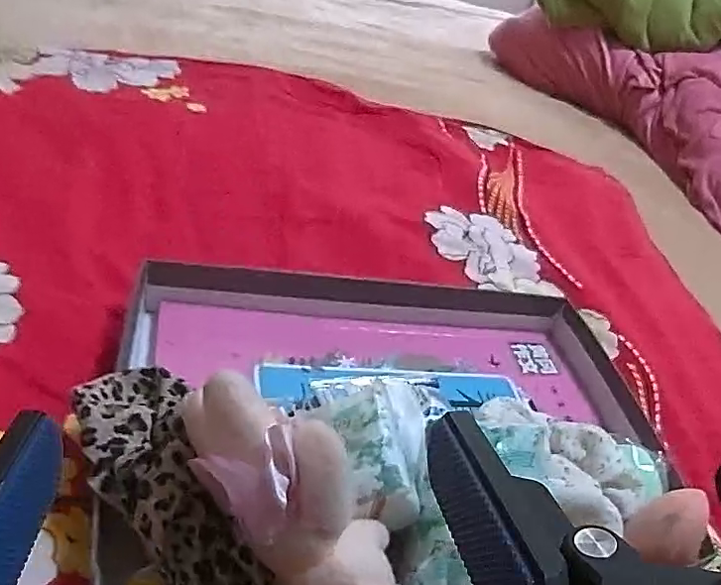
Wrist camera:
### Tell me whether the spot at pixel (196, 539) is closer to the camera than the spot at pixel (620, 93).
Yes

### Tell me whether the spot at pixel (376, 519) is closer to the camera than the spot at pixel (77, 450).
Yes

### Tell me whether the spot at pixel (336, 444) is closer to the camera than the spot at pixel (225, 308).
Yes

### What is the Euclidean distance between the spot at pixel (356, 415) and the spot at pixel (620, 93) in centimeters?
~94.9 centimeters

### What's the distance from my viewpoint to the spot at pixel (356, 415) in centimeters?
~27.0 centimeters

